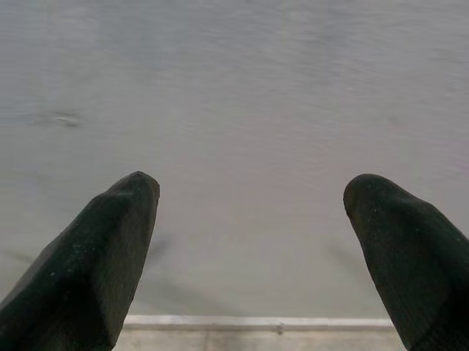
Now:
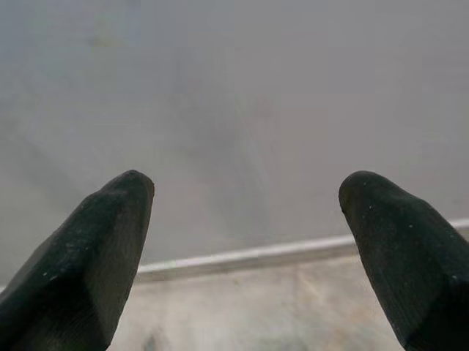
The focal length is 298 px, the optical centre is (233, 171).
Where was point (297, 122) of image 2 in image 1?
[244, 260]
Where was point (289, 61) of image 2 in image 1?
[253, 220]
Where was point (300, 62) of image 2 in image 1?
[268, 222]
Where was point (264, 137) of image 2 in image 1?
[199, 263]
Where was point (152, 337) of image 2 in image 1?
out of view
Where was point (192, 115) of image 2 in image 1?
hidden
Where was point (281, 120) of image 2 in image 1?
[224, 256]
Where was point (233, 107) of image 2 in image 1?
[162, 240]
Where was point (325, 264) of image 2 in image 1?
[238, 336]
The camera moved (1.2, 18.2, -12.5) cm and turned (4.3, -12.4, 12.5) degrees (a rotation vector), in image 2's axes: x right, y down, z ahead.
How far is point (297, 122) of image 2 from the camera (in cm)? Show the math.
Match in image 1: (244, 260)
Lens distortion: small
With the camera's turn undone = (244, 260) rotated by (-4.3, 12.4, -12.5) degrees = (334, 277)
Shift in y = 277 - 122 = 155 px
Pixels from centre = 277 - 171 = 106 px
Depth = (focal length × move down - pixels from centre × move ahead) / shift = (298 × 18.2 - 106 × (-12.5)) / 155 = (5423.6 - (-1325)) / 155 = 6748.6 / 155 = 43.5 cm
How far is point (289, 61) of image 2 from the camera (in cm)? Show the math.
Match in image 1: (253, 220)
Lens distortion: small
With the camera's turn undone = (253, 220) rotated by (-4.3, 12.4, -12.5) degrees = (334, 233)
Shift in y = 233 - 61 = 172 px
Pixels from centre = 233 - 171 = 62 px
Depth = (focal length × move down - pixels from centre × move ahead) / shift = (298 × 18.2 - 62 × (-12.5)) / 172 = (5423.6 - (-775)) / 172 = 6198.6 / 172 = 36.0 cm
